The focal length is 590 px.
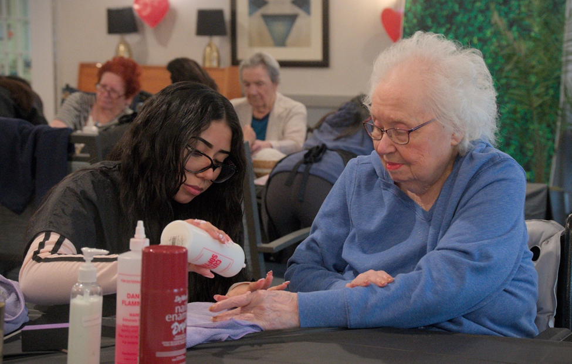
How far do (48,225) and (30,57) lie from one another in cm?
695

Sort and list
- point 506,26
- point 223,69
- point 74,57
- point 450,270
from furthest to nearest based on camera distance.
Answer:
point 74,57 > point 223,69 > point 506,26 > point 450,270

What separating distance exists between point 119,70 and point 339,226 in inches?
129

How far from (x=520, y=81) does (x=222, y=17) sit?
3.20m

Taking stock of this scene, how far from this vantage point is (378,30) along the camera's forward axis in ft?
20.1

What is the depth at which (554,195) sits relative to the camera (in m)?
3.94

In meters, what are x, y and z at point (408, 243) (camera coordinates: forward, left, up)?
(1.45, -0.30, -0.15)

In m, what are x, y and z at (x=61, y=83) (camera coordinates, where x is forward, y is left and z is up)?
(7.37, 2.80, 1.23)

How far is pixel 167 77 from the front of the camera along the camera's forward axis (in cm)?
655

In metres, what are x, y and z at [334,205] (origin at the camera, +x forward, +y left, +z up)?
(1.61, -0.13, -0.06)

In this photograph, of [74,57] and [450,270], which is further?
[74,57]

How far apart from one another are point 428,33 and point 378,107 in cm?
28

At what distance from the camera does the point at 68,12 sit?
287 inches

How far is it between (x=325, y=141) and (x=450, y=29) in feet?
8.12

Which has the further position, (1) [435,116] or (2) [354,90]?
(2) [354,90]

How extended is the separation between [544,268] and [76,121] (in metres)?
3.97

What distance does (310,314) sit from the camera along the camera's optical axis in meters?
1.26

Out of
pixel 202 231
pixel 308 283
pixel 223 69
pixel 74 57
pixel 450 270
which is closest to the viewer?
pixel 202 231

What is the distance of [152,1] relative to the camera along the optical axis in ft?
21.8

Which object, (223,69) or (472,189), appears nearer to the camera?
(472,189)

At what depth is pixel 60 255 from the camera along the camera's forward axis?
1296mm

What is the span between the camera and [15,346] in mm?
1032

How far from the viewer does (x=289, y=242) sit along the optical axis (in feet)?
8.29
